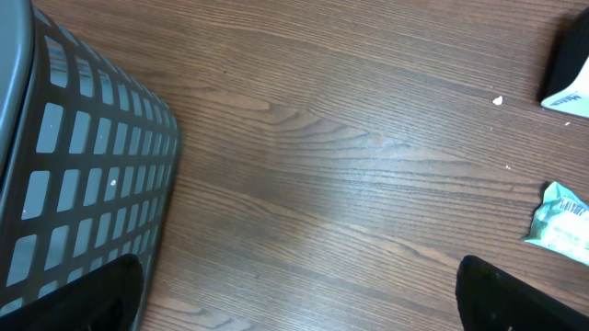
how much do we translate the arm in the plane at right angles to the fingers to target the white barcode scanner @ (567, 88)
Move 29.6 centimeters right and 0.7 centimeters up to align with the white barcode scanner @ (567, 88).
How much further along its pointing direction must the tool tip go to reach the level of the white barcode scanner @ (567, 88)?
Something like 25.7 centimeters.
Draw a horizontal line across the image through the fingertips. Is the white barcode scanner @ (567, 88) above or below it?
The white barcode scanner @ (567, 88) appears above the fingertips in the image.
